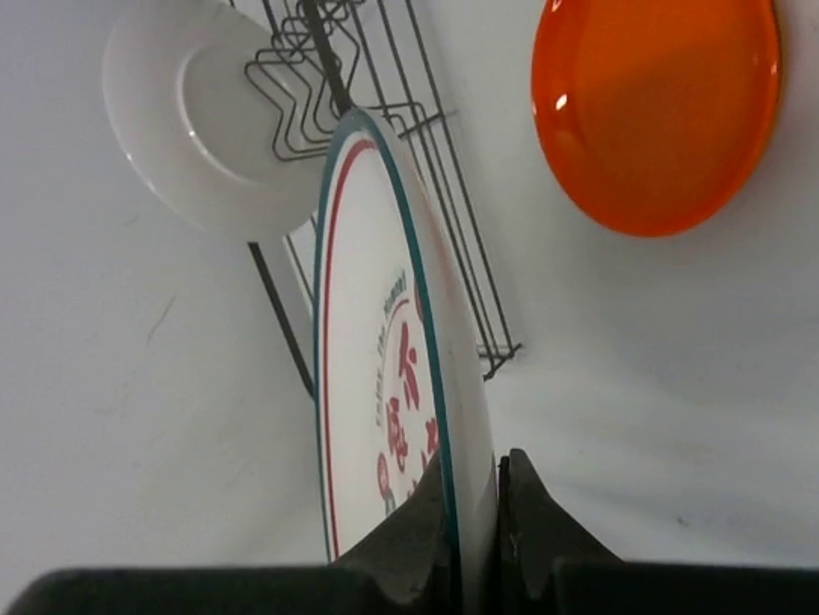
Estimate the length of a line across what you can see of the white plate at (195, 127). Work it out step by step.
True span: about 11.5 cm
Edge pixels: (126, 155), (262, 96)
Span in the image = sqrt((262 - 126)^2 + (155 - 96)^2) = 148 px
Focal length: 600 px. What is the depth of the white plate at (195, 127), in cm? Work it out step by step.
Distance from the camera = focal length * true span / span in the image = 600 * 11.5 / 148 = 46.6 cm
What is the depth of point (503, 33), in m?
0.380
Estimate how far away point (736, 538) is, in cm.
40.7
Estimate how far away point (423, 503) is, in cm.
10.4
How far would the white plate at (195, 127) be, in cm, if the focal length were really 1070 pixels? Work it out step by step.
Distance from the camera = focal length * true span / span in the image = 1070 * 11.5 / 148 = 83.1 cm
